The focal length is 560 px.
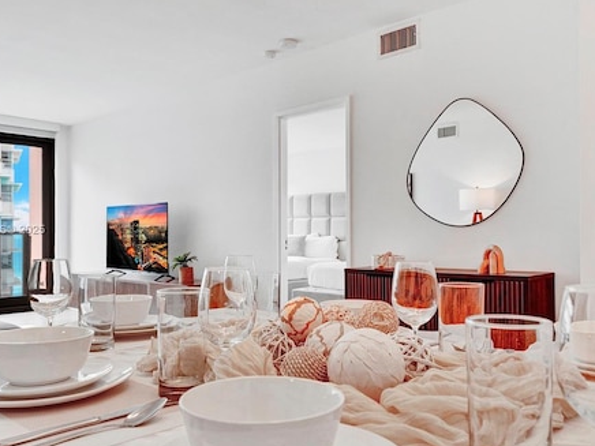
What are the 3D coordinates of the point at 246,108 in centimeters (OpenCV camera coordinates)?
(-43, -97, 476)

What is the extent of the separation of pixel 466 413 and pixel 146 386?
535 millimetres

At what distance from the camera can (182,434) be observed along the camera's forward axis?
0.64m

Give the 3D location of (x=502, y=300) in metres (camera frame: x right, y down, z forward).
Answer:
(1.03, 0.39, 2.79)

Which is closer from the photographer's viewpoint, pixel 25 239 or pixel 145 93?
pixel 145 93

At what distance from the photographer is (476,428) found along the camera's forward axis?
1.75 ft

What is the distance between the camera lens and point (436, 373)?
2.50 feet

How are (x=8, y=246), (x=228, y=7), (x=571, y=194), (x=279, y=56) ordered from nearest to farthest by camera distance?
(x=571, y=194), (x=228, y=7), (x=279, y=56), (x=8, y=246)

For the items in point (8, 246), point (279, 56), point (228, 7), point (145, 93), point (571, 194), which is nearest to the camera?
point (571, 194)

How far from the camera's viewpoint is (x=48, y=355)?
0.86 metres

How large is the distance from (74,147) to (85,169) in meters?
0.41

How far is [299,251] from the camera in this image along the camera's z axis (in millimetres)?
8090

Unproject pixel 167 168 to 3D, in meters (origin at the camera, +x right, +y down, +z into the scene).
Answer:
(-1.30, -0.54, 5.62)

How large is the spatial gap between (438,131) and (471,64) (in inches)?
16.9

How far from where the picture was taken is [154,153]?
5.78 meters

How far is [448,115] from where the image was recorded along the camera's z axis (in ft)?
11.2

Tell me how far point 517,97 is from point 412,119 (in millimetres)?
677

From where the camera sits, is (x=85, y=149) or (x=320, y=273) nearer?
(x=320, y=273)

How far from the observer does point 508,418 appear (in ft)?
1.70

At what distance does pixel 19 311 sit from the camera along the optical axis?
6.77 metres

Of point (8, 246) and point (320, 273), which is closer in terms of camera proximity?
point (320, 273)

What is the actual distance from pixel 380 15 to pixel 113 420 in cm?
332

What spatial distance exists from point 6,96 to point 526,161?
4.97m
